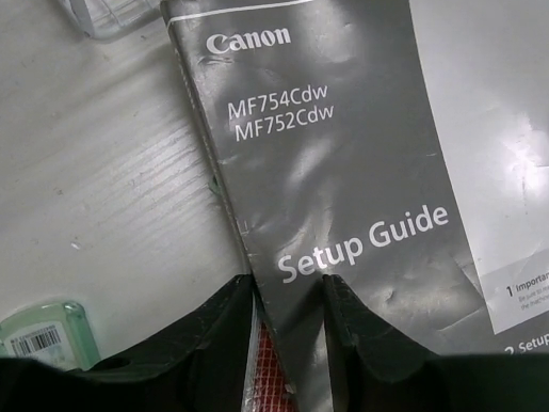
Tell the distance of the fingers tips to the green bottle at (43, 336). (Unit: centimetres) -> 7.9 centimetres.
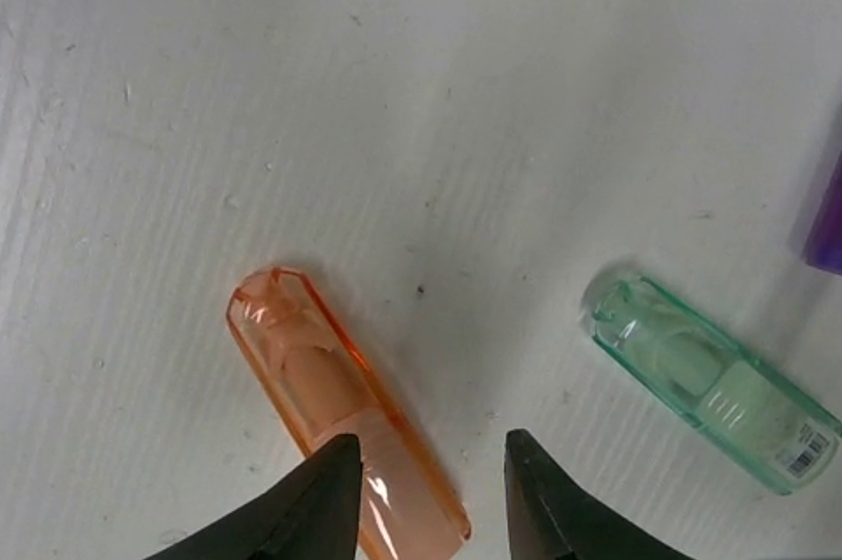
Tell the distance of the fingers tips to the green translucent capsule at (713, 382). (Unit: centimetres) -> 7.5 centimetres.
